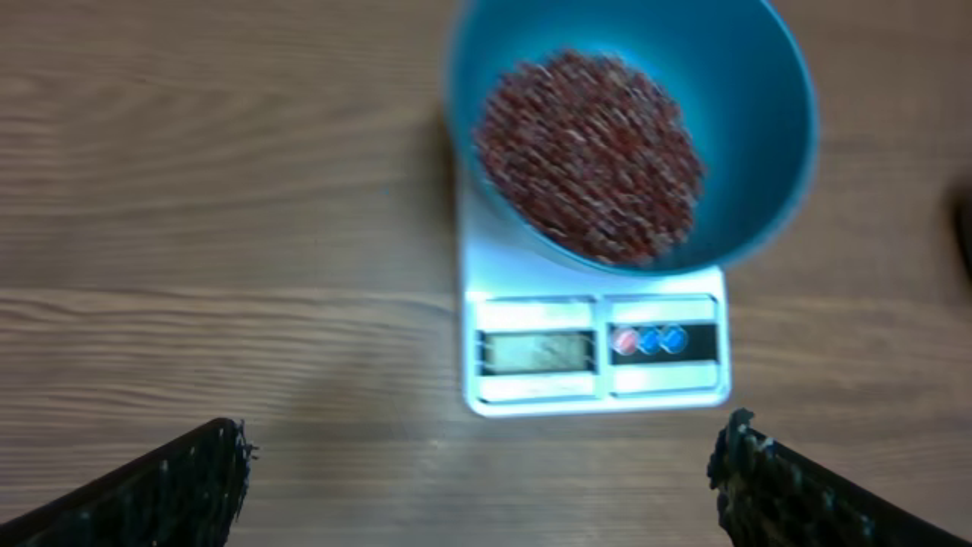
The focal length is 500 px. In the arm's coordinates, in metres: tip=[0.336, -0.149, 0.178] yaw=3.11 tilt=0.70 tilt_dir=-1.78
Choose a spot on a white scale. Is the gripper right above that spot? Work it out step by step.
White scale: at (593, 341)
Going straight down, the gripper lands at: (436, 410)
Offset right in the picture ≈ 0.085 m
Offset up in the picture ≈ 0.039 m
Picture right, in the arm's axes = (cos(yaw), sin(yaw)) = (cos(3.11), sin(3.11)) = (-1.000, 0.032)
Picture up, in the arm's axes = (-sin(yaw), cos(yaw)) = (-0.032, -1.000)
Move = offset right × picture right + offset up × picture up = 0.085 × (-1.000, 0.032) + 0.039 × (-0.032, -1.000) = (-0.086, -0.036) m
New position = tip + move = (0.336, -0.149) + (-0.086, -0.036) = (0.250, -0.185) m
Distance to move = √((-0.086)² + (-0.036)²) = 0.093 m
Lined up (within 0.02 m)? 0.093 ≥ 0.02, so no
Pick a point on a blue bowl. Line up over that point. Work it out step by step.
Blue bowl: at (714, 47)
Going straight down, the gripper lands at: (436, 410)
Offset right in the picture ≈ 0.136 m
Offset up in the picture ≈ 0.189 m
Picture right, in the arm's axes = (cos(yaw), sin(yaw)) = (cos(3.11), sin(3.11)) = (-1.000, 0.032)
Picture up, in the arm's axes = (-sin(yaw), cos(yaw)) = (-0.032, -1.000)
Move = offset right × picture right + offset up × picture up = 0.136 × (-1.000, 0.032) + 0.189 × (-0.032, -1.000) = (-0.142, -0.185) m
New position = tip + move = (0.336, -0.149) + (-0.142, -0.185) = (0.194, -0.334) m
Distance to move = √((-0.142)² + (-0.185)²) = 0.233 m
Lined up to begin with (within 0.02 m)? 0.233 ≥ 0.02, so no
